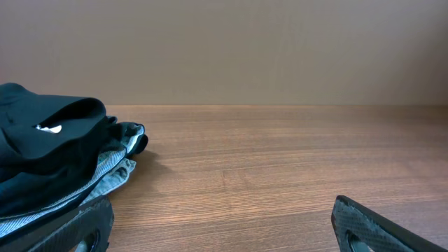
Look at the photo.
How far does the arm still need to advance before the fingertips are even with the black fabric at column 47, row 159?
4.2 in.

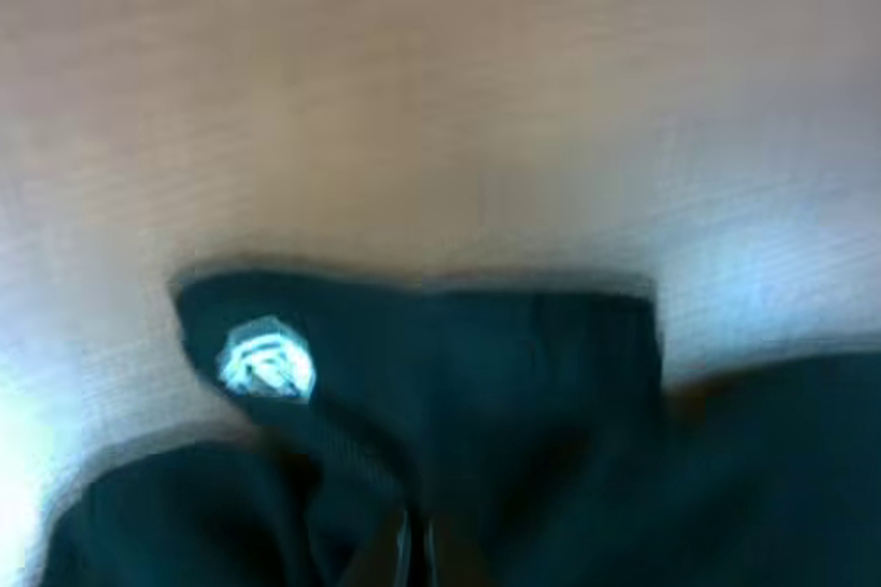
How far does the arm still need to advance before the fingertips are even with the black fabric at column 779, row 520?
2.7 in.

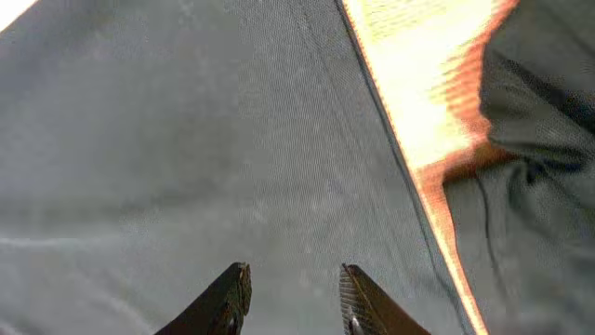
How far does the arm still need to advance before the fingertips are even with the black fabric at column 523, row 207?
1.8 in.

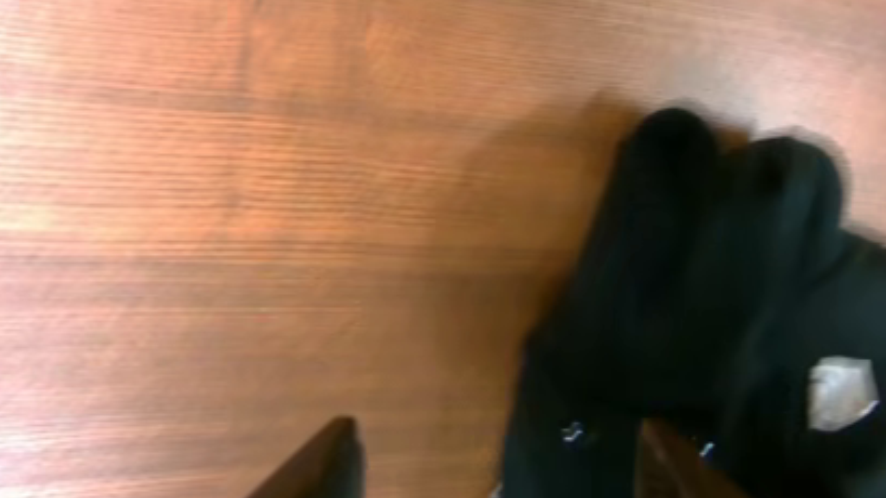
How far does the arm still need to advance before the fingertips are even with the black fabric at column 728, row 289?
6.8 in.

